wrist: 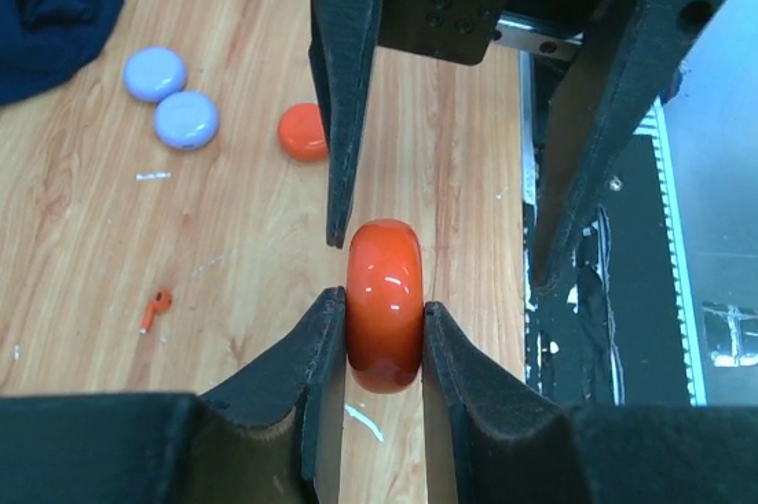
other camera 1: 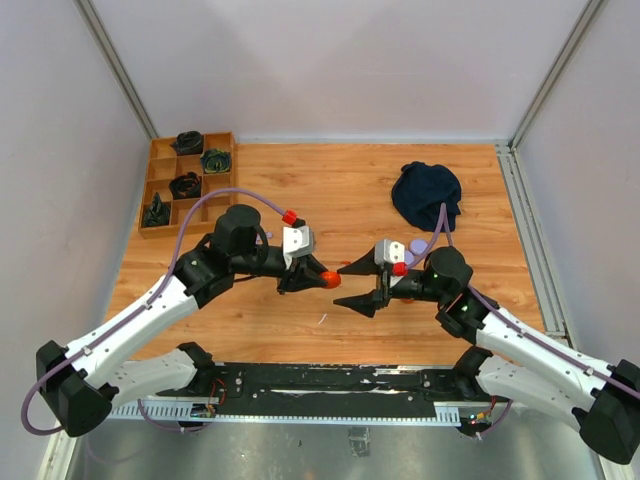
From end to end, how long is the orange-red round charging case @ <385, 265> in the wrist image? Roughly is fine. 46 mm
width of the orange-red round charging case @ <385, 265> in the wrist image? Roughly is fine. 20 mm
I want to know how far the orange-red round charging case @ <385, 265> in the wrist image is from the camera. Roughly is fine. 135 mm
